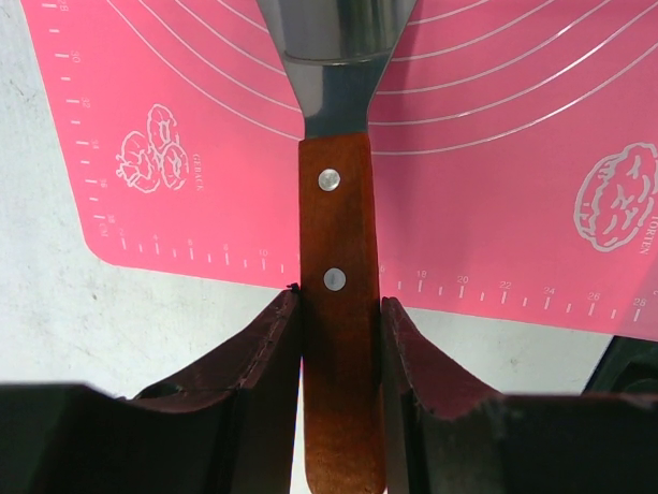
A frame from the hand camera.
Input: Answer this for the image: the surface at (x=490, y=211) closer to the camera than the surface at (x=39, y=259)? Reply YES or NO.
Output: YES
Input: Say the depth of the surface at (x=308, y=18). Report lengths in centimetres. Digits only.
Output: 14.7
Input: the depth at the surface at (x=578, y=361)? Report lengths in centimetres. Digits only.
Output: 21.5
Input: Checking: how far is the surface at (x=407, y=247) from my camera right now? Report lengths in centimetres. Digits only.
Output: 20.9
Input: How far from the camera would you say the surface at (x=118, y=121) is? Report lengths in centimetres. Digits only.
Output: 21.7
